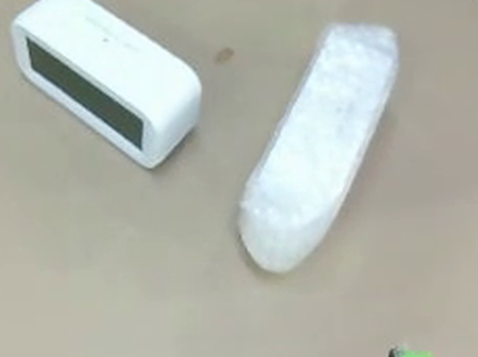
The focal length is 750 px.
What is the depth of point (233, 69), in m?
0.565
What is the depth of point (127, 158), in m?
0.529
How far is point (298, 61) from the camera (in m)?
0.567
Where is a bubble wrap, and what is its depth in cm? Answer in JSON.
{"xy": [298, 185], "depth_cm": 43.0}
